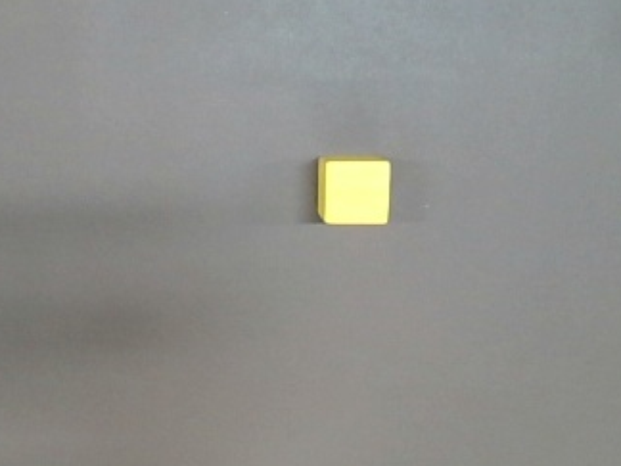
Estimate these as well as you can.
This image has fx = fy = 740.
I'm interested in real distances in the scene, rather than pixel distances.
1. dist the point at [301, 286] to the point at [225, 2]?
24.4cm.
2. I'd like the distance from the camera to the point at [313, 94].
61.3cm.
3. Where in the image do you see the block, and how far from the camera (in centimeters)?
[355, 194], 58.6cm
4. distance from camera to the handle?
The camera can't see the handle from here.
